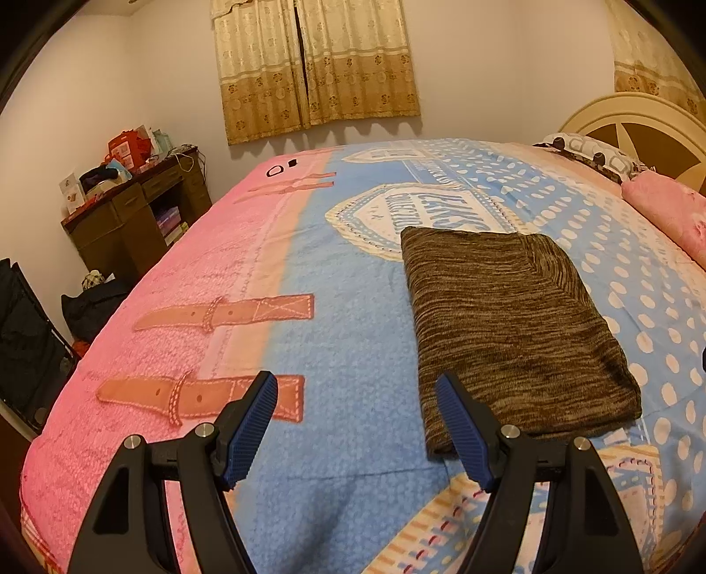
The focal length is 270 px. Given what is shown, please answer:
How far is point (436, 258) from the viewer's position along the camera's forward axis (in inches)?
10.54

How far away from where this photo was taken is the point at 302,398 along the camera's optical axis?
0.666 ft

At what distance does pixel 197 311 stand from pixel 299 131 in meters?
1.95

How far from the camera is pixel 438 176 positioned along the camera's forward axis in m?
0.60

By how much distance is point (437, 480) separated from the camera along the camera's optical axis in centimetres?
14.2

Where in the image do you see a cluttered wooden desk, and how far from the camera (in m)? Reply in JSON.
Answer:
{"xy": [132, 212], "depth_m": 1.067}

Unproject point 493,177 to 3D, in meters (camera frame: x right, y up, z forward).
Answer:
(0.352, 0.319, 0.574)

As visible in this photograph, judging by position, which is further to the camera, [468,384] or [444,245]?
[444,245]

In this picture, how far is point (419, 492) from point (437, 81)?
7.421ft

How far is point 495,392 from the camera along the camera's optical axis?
0.16 m

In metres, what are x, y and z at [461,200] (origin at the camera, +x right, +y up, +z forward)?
(0.204, 0.198, 0.468)

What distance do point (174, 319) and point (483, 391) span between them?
1.128ft

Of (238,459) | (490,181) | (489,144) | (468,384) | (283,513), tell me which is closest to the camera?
(238,459)

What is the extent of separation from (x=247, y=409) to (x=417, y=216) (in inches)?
16.32

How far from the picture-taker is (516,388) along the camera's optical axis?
0.16m

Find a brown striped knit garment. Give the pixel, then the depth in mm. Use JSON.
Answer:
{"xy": [512, 326], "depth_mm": 195}

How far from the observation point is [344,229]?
41.2cm

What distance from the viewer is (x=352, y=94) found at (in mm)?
1505

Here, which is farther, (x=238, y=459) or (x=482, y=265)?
(x=482, y=265)
